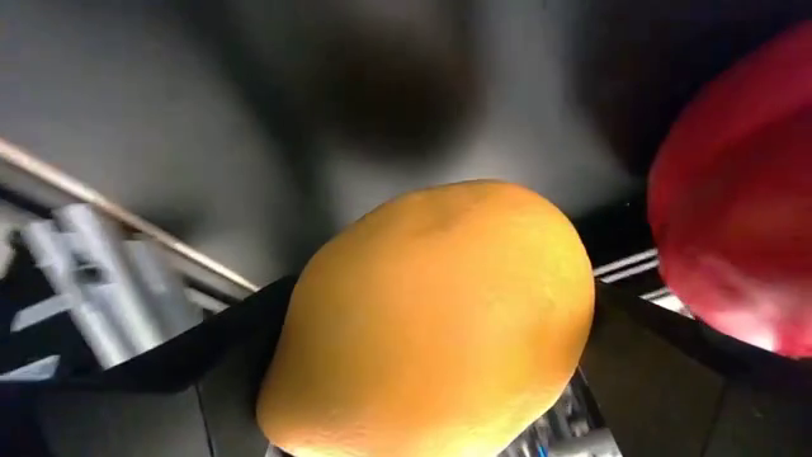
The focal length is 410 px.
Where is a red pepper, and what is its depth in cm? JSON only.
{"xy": [744, 241], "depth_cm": 8.5}
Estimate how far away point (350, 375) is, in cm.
6.7
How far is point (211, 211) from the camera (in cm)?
13.7
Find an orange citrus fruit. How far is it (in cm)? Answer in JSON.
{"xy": [432, 316], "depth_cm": 6.8}
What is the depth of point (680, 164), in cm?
10.2
